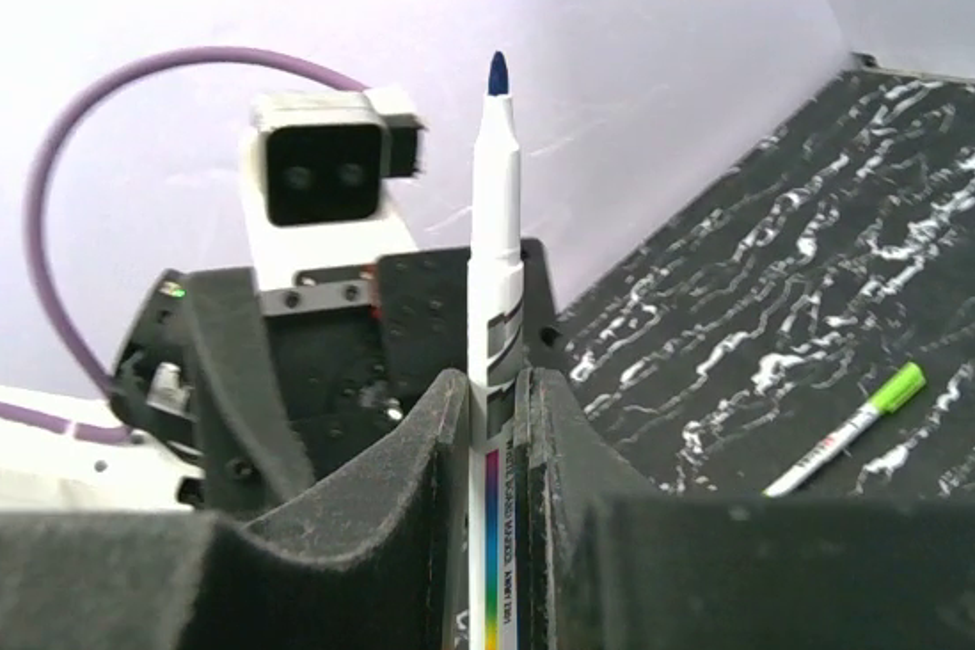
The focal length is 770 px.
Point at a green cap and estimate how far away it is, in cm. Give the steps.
Location: (906, 382)
Edges: (878, 409), (919, 370)
Size in pixels = sqrt((919 - 878)^2 + (409 - 370)^2) = 57 px
Real size ≈ 3.8 cm
Depth = focal length * real size / size in pixels = 770 * 3.8 / 57 = 51.3 cm
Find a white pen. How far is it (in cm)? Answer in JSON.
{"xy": [492, 281], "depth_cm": 13.9}
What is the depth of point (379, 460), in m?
0.097
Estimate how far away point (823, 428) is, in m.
0.525
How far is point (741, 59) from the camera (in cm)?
82.4
